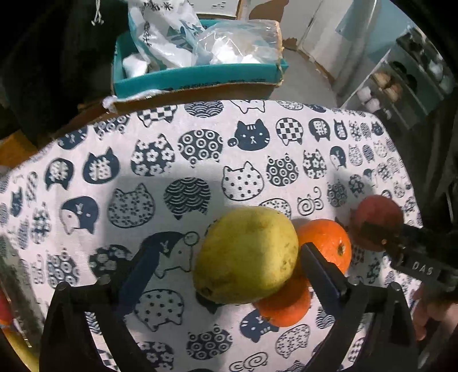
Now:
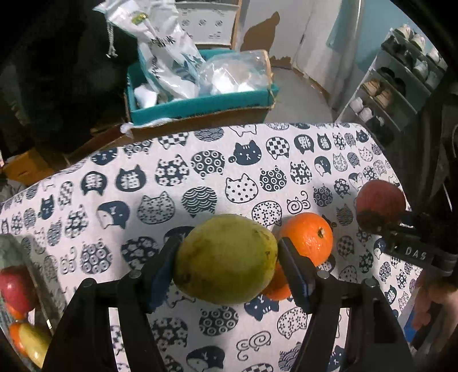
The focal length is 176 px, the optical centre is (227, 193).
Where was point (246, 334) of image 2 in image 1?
[240, 356]
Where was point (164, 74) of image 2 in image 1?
[157, 41]
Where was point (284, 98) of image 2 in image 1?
[287, 78]
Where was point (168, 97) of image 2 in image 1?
[160, 67]
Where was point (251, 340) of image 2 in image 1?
[246, 361]
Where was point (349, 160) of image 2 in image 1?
[365, 154]
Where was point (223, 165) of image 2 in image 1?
[220, 150]
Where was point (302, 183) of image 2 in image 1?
[315, 177]
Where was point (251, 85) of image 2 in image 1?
[258, 58]
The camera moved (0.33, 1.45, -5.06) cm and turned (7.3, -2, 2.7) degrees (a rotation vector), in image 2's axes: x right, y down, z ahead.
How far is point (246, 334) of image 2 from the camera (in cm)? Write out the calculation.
Match in image 1: (240, 356)
Lens distortion: too large to triangulate
Estimated depth ≈ 13.8 cm
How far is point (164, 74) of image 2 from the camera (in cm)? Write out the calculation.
Match in image 1: (157, 41)
Lens distortion: too large to triangulate
Estimated depth ≈ 30.7 cm
